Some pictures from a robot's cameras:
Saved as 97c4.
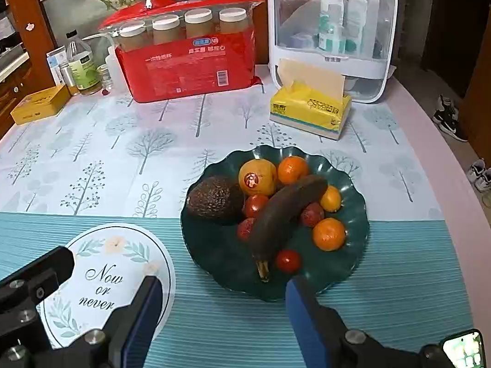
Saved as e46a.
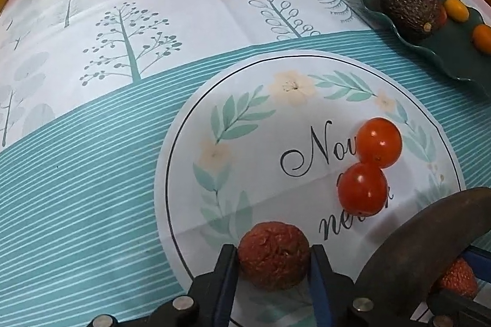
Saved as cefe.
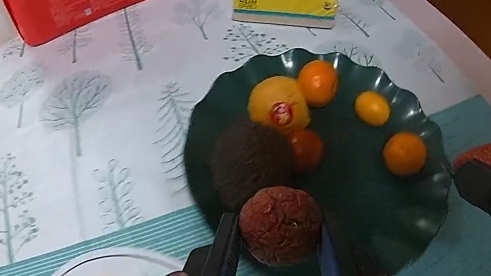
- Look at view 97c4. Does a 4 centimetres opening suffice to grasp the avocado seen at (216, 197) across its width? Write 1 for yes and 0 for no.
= 0
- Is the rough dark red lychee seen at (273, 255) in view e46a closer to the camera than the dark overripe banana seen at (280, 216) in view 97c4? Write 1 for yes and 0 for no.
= 1
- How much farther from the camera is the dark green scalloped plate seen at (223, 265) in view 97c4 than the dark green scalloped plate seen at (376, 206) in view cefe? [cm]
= 7.0
